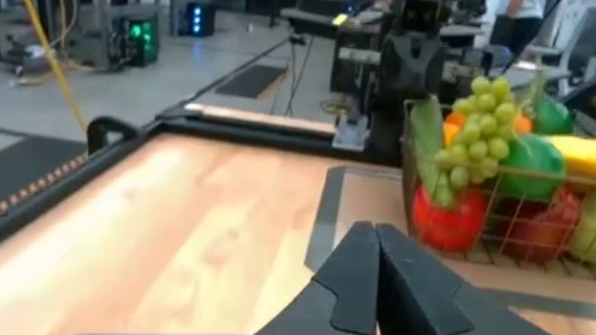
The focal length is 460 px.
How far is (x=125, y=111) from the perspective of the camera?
338.8 cm

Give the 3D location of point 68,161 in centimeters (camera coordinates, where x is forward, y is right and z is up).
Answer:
(255.6, -122.9, 3.4)

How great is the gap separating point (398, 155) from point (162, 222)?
1.236 ft

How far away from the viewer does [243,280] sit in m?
0.429

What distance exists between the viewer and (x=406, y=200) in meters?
0.580

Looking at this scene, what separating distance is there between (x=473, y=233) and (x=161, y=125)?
1.671 ft

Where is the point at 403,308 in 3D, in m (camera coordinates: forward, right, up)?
(0.074, 0.017, -0.023)

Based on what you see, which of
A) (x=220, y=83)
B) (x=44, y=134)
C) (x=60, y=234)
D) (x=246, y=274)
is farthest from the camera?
(x=220, y=83)

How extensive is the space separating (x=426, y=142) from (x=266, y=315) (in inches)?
9.58

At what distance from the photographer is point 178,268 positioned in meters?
0.437

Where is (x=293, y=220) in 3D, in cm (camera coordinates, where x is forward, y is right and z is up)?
(53.8, -0.5, -6.2)

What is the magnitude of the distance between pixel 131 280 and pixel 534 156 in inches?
15.29

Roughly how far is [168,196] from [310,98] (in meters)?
3.504

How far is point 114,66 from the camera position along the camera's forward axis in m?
4.474

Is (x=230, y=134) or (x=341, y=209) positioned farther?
(x=230, y=134)

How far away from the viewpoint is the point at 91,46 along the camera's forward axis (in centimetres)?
446.4

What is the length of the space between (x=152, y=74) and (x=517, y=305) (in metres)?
4.408

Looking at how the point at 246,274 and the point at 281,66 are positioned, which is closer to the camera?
the point at 246,274

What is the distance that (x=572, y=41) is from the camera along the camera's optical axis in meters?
3.203

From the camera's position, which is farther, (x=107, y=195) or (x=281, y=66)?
(x=281, y=66)

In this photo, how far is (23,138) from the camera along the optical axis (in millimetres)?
2784

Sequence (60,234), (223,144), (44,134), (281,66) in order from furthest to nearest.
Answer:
(281,66) → (44,134) → (223,144) → (60,234)

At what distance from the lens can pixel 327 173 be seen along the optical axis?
67.1 centimetres
